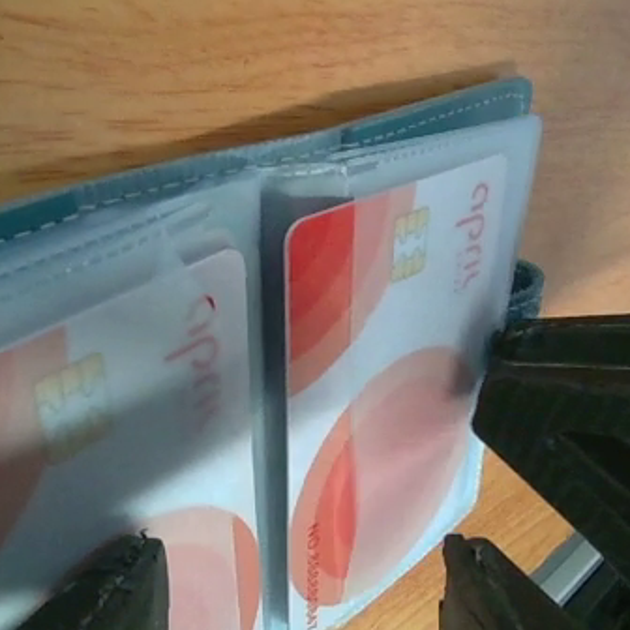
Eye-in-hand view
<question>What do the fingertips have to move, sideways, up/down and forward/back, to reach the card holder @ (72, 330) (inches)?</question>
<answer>Left by 1.0 inches, up by 1.4 inches and back by 0.1 inches</answer>
